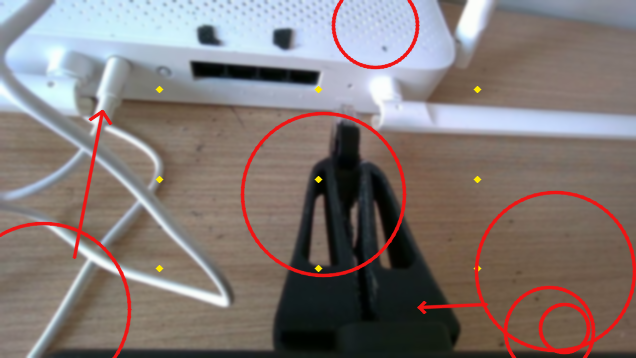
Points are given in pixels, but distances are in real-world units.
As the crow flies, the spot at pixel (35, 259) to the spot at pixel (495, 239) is 7.2 in.
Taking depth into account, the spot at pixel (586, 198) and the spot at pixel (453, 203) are 3.1 in apart.
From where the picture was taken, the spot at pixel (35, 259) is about 4.4 in away.
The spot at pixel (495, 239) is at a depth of 5.8 in.
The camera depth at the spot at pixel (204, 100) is 6.1 in.
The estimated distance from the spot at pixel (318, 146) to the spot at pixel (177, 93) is 2.8 in.
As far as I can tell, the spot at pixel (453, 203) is 6.0 in from the camera.
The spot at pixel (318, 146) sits 6.1 in from the camera.
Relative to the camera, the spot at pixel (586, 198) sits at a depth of 6.6 in.
